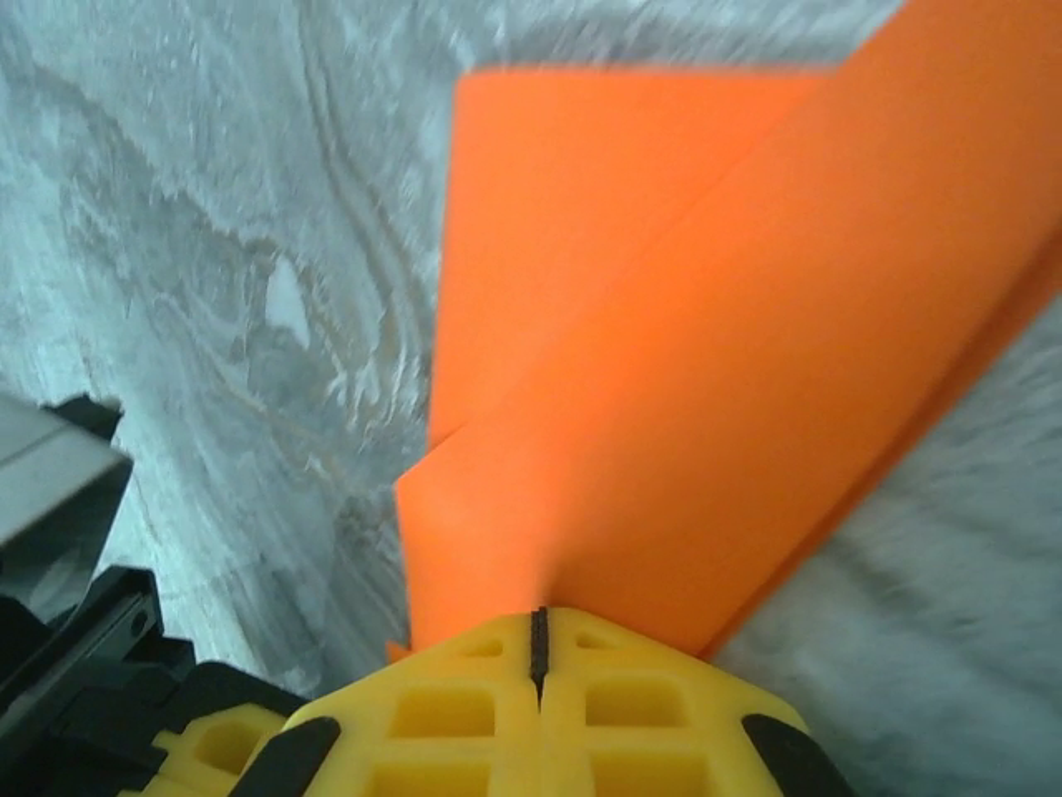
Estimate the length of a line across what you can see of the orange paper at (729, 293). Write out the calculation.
Real span ≈ 6.0 cm
Opposite edges: (729, 75), (729, 630)
Span in the image = 630 - 75 = 555 px
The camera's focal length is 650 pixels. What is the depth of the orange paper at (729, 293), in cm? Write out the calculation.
Depth = focal length * real span / span in the image = 650 * 6.0 / 555 = 7.0 cm
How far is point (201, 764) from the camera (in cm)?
11.9
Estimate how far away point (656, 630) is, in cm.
8.1
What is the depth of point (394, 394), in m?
0.12
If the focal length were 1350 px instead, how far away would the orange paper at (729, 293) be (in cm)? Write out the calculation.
Depth = focal length * real span / span in the image = 1350 * 6.0 / 555 = 14.6 cm
